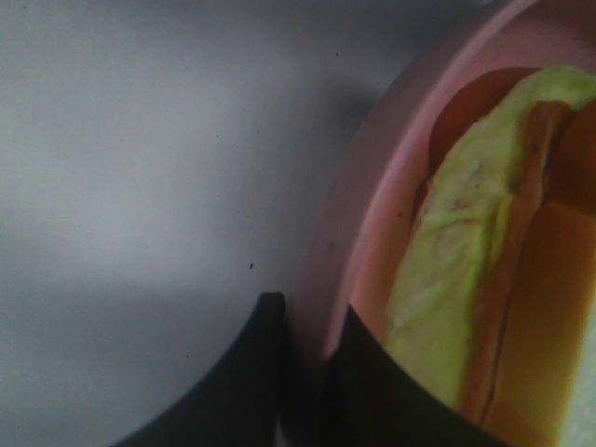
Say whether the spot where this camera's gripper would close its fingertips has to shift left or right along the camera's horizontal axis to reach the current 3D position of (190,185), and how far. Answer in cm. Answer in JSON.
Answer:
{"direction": "left", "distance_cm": 4.7}

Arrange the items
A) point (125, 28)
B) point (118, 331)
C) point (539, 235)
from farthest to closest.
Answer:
1. point (118, 331)
2. point (125, 28)
3. point (539, 235)

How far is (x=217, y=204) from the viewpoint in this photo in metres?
0.211

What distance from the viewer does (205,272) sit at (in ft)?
0.704

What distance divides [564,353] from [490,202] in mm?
41

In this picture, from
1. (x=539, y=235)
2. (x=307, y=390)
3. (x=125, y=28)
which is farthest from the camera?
(x=125, y=28)

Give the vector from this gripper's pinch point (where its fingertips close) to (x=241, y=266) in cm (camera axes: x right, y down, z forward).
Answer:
(-2.8, -0.2, 10.5)

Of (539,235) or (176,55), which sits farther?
(176,55)

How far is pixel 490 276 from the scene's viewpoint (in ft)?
0.414

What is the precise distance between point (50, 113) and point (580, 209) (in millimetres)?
170

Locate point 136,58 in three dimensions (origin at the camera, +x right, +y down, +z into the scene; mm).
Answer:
(-62, -57, 181)

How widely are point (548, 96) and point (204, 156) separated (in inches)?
5.25

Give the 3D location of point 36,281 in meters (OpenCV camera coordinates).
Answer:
(-0.098, 0.029, 0.176)

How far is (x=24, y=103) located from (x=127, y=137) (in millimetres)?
36

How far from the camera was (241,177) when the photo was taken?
216 mm

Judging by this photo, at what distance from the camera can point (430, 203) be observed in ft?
0.400

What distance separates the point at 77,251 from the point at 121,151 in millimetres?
43

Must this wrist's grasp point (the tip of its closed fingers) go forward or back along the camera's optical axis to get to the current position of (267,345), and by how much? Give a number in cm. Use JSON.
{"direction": "back", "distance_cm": 3.2}

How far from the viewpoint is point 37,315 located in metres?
0.178

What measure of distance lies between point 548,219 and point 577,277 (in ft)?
0.051

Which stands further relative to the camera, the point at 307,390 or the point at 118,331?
the point at 118,331

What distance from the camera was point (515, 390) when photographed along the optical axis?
12.4 cm

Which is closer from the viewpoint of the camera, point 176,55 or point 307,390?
point 307,390

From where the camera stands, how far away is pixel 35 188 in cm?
17.0

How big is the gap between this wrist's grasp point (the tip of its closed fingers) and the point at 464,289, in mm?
46

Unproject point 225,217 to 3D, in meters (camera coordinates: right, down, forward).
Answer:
(-0.033, 0.005, 0.215)

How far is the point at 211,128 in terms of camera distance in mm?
203
